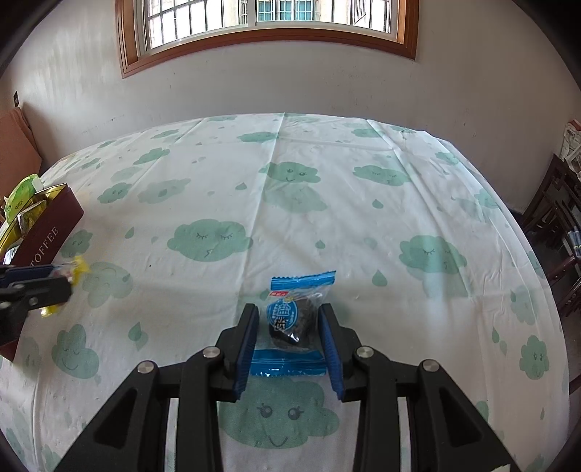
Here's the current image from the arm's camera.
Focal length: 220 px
Out of the blue-wrapped snack at [295, 323] and pixel [226, 145], the one further from the camera is pixel [226, 145].
From the camera's viewpoint, the closer of pixel [462, 139] and pixel [264, 339] is pixel [264, 339].
The depth of pixel [240, 252] is 15.9 cm.
From the lens, pixel [352, 317] is about 12.6 cm away.
